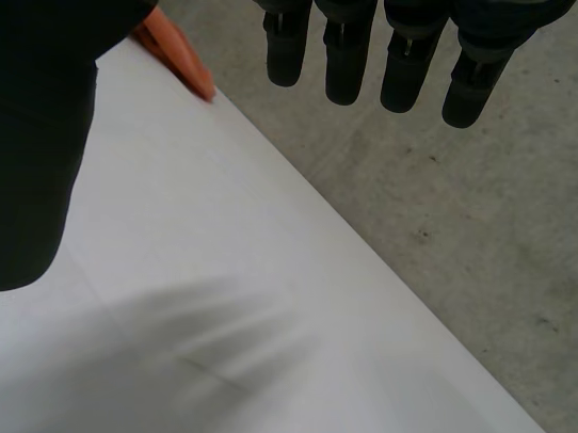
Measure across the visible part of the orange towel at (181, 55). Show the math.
Actual size: about 5.1 cm
Edges: (169, 68), (191, 46)
Size in the image = sqrt((191 - 169)^2 + (68 - 46)^2) = 31 px
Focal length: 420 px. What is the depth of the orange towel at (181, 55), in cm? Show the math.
Distance = focal length * actual size / size in the image = 420 * 5.1 / 31 = 69.1 cm
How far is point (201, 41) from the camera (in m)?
0.847
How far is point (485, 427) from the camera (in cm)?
45.3
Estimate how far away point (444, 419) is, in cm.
39.5
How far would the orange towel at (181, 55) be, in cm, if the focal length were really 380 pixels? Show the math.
Distance = focal length * actual size / size in the image = 380 * 5.1 / 31 = 62.5 cm
